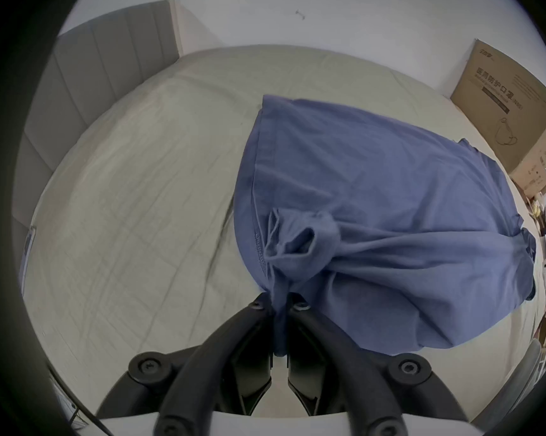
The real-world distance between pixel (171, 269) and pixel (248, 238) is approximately 7.2 cm.
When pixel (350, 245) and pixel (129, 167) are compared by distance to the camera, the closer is pixel (350, 245).
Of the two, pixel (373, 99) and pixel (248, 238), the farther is pixel (373, 99).
